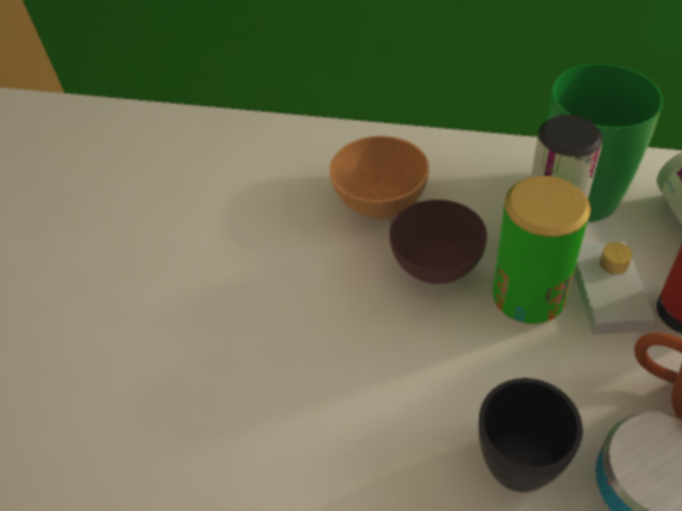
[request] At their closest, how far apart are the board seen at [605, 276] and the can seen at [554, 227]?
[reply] Approximately 1.4 cm
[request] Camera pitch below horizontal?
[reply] Approximately 48°
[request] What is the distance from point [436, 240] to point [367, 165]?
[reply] Approximately 11.9 cm
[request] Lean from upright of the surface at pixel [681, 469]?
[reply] Approximately 90°
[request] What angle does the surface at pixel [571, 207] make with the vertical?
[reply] Approximately 90°
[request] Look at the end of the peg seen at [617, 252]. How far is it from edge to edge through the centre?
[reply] Approximately 2.6 cm
